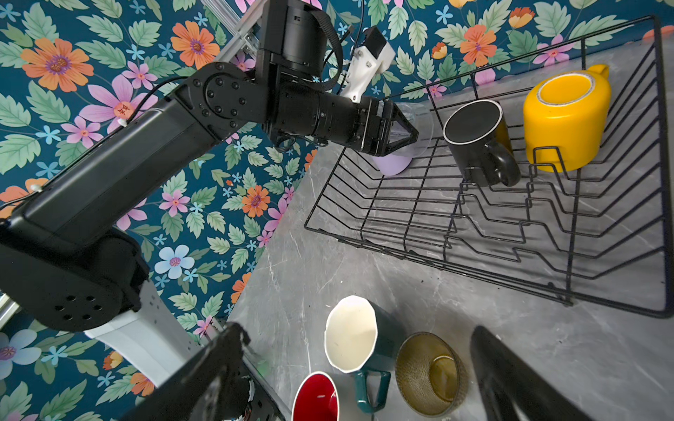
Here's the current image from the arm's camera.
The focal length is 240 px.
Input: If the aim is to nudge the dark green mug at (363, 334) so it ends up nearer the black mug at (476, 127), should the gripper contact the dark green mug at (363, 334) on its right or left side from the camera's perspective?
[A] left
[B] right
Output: A
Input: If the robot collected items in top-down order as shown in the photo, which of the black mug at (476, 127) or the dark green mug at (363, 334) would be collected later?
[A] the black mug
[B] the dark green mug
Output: B
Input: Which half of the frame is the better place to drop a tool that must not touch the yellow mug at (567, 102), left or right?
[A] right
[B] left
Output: B
